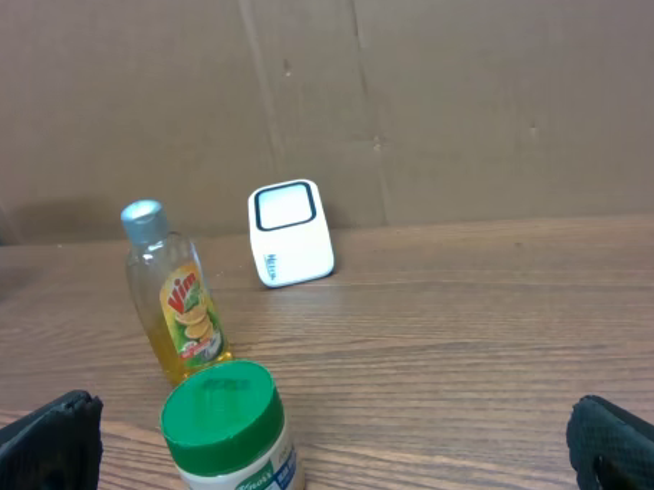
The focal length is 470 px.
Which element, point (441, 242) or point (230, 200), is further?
point (230, 200)

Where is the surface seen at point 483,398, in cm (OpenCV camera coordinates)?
(11.4, 11.2, 33.3)

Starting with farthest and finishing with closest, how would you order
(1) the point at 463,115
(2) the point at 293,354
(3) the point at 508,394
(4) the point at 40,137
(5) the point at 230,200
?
(4) the point at 40,137, (5) the point at 230,200, (1) the point at 463,115, (2) the point at 293,354, (3) the point at 508,394

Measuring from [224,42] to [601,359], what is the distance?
0.560 meters

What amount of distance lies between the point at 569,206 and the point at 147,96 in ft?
1.969

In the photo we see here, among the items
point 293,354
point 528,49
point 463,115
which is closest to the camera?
point 293,354

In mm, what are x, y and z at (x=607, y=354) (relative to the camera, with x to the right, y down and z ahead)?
(215, 84, 346)

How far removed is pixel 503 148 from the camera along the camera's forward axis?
55.4 centimetres

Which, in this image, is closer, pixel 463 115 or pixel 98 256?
pixel 463 115

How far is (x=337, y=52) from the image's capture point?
1.870 ft

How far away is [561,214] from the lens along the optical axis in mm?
566

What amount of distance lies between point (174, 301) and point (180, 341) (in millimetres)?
36

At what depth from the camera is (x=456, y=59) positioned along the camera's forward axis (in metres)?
0.528

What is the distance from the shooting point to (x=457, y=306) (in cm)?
44.2

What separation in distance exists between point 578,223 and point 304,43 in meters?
0.400

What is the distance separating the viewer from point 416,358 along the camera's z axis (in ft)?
1.273

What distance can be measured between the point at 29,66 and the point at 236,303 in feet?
1.773

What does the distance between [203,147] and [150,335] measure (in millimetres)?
376

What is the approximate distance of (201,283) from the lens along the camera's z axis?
1.295 ft

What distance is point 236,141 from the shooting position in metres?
0.675

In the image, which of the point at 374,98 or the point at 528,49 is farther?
the point at 374,98

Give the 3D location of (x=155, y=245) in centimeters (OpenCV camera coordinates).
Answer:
(-13.2, 0.0, 36.5)

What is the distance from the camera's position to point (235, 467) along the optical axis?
0.246 m
